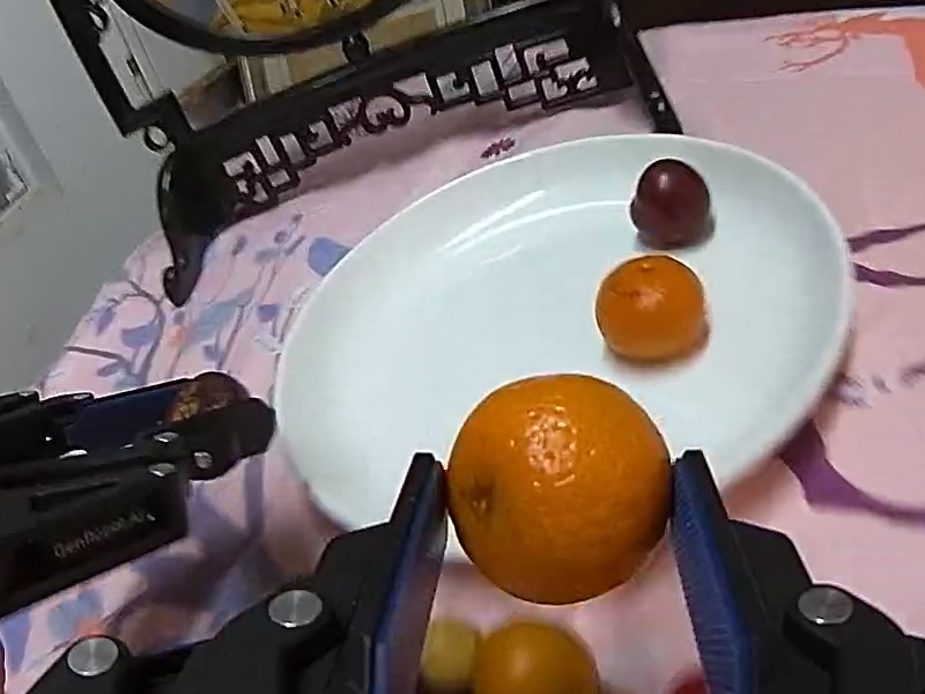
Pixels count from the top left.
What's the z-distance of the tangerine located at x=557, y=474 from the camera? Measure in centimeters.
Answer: Roughly 11.0 cm from the viewpoint.
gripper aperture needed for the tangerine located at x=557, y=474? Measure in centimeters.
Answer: roughly 3.8 cm
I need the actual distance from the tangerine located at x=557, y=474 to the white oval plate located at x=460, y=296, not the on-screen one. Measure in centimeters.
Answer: I'd say 26.5 cm.
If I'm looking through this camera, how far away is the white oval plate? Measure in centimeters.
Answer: I'd say 36.8 cm.
